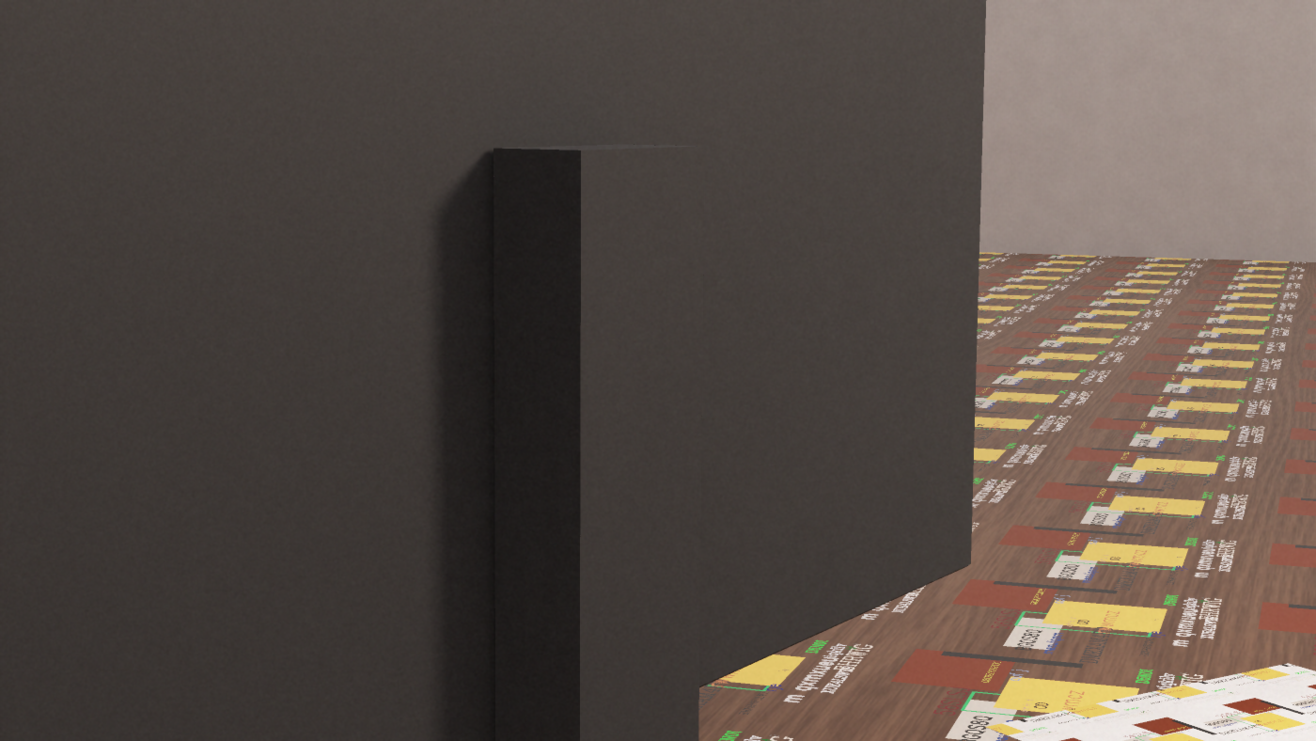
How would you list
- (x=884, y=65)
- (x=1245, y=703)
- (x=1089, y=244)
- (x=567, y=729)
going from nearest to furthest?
1. (x=567, y=729)
2. (x=884, y=65)
3. (x=1245, y=703)
4. (x=1089, y=244)

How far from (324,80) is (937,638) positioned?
75.7cm

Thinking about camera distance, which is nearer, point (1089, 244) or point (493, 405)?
point (493, 405)

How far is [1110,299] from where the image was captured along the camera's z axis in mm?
3046

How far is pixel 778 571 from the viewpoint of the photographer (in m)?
0.632

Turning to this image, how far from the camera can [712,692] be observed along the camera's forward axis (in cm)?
103.1

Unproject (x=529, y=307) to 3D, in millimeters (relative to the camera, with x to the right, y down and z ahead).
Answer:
(-30, -15, 492)

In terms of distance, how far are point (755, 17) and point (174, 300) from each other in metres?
0.238

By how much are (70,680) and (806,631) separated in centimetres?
30.0

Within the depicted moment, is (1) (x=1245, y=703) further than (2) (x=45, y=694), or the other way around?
(1) (x=1245, y=703)

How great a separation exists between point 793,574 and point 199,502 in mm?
260

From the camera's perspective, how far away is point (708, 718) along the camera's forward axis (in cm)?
98.7

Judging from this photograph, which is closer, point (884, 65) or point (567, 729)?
point (567, 729)

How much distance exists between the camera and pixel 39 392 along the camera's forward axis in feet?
1.259

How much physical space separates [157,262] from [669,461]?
0.524ft

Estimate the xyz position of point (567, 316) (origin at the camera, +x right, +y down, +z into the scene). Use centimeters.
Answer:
(-2.1, -1.3, 48.6)

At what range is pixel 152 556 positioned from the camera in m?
0.411

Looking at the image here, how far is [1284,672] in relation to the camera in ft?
3.519

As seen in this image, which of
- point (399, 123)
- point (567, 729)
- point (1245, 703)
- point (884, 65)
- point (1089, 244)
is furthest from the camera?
point (1089, 244)

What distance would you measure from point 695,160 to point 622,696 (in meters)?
0.134

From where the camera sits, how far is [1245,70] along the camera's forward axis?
3760 mm

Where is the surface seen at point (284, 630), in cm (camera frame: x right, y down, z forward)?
(-8.0, 5.5, 44.5)

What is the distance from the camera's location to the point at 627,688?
51.4 cm
